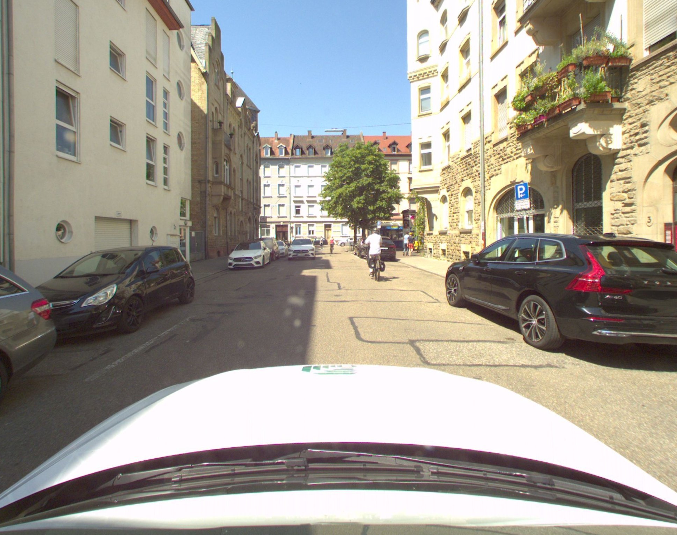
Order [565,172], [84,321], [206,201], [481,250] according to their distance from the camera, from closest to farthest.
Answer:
1. [84,321]
2. [481,250]
3. [565,172]
4. [206,201]

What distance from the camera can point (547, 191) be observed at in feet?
35.8

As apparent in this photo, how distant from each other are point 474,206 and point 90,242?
1578 cm

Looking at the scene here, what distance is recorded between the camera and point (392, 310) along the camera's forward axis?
706 centimetres

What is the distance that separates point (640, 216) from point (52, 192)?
599 inches

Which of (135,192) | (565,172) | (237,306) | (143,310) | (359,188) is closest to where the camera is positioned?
(143,310)

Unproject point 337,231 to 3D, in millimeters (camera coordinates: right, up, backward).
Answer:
(-358, 6495, -60416)

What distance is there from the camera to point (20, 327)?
321cm

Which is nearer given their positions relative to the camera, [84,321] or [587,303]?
[587,303]

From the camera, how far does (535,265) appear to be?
4.98 meters

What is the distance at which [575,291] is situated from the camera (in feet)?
14.2

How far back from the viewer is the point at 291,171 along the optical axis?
5902 cm

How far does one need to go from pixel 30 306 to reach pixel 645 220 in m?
11.1

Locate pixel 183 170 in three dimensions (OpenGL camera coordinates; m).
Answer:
(-8.69, 5.34, -18.14)

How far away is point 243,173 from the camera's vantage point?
3269cm

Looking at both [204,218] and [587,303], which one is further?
[204,218]

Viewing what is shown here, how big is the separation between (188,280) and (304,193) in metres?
53.1

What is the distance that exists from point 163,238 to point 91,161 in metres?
5.73

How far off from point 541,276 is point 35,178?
39.2ft

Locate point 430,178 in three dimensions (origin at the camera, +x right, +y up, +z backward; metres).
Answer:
(5.67, 5.48, -20.90)

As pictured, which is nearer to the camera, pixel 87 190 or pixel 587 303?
pixel 587 303

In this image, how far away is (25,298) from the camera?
337 centimetres

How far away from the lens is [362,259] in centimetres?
2231
